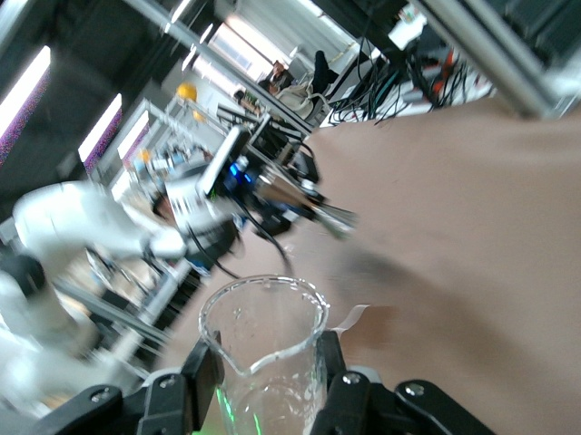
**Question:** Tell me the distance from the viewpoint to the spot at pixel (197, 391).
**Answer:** 122 mm

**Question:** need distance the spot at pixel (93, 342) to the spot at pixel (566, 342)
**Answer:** 1018 mm

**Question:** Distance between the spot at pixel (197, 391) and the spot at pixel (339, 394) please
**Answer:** 50 mm

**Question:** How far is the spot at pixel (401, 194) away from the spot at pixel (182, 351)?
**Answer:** 983 mm

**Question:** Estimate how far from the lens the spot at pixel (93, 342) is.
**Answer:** 929 mm

